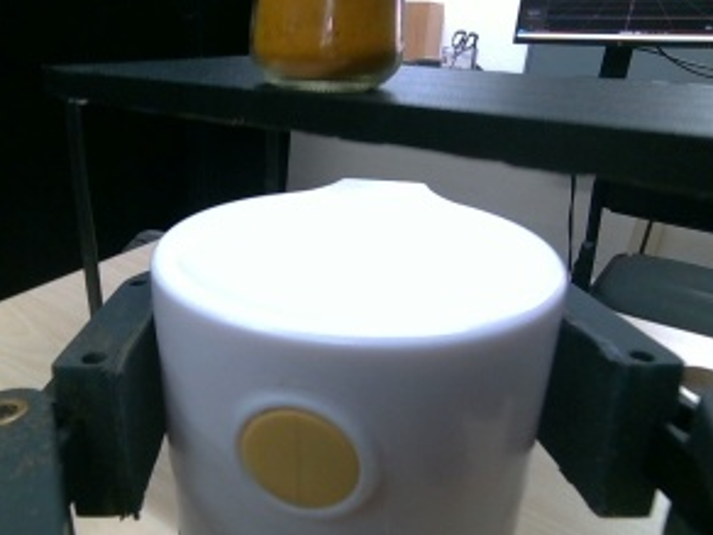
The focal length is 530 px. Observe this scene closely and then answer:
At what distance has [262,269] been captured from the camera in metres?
0.07

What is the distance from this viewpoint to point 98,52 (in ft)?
4.40

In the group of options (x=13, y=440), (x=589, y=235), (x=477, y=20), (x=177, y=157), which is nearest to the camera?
(x=13, y=440)

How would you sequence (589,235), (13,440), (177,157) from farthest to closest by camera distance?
(177,157)
(589,235)
(13,440)

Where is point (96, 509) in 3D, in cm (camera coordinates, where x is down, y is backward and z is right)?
(3.5, -7.2, -3.7)

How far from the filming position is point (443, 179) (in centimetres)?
168.2

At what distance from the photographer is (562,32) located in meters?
1.70

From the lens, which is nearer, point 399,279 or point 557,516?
point 399,279

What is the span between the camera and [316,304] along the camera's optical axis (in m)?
0.06

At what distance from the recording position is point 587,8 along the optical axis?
65.14 inches

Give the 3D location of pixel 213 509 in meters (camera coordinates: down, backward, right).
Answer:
(0.034, -0.072, -0.020)

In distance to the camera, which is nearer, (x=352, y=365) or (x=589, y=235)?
(x=352, y=365)

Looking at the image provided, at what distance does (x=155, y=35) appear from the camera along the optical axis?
1.47 m

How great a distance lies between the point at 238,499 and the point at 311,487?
0.46 inches

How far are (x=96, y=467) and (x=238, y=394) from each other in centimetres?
2.7

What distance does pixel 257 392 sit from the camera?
0.202ft

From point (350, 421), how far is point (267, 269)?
23 millimetres

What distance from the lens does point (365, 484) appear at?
63 millimetres

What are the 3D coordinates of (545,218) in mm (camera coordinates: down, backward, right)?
(-139, -1583, 529)

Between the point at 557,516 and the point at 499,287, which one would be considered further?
the point at 557,516

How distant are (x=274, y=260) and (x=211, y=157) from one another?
5.313 feet

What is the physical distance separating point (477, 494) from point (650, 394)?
0.089 ft

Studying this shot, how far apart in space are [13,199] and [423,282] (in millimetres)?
1454
